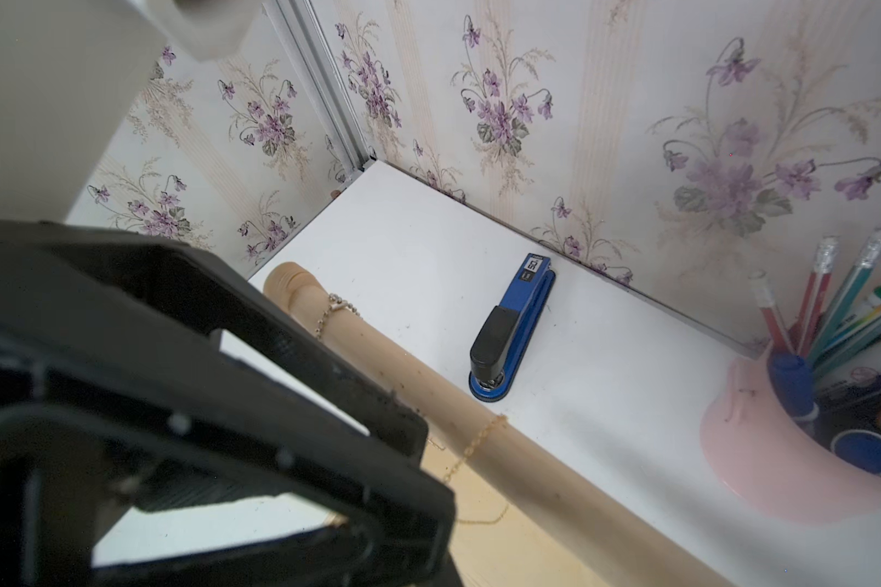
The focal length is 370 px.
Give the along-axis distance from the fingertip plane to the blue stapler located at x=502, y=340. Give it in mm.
231 millimetres forward.
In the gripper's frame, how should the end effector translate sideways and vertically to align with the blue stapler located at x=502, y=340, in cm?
Move the gripper 10.2 centimetres right and 7.7 centimetres down.
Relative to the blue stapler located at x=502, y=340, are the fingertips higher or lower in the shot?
The fingertips are lower in the shot.
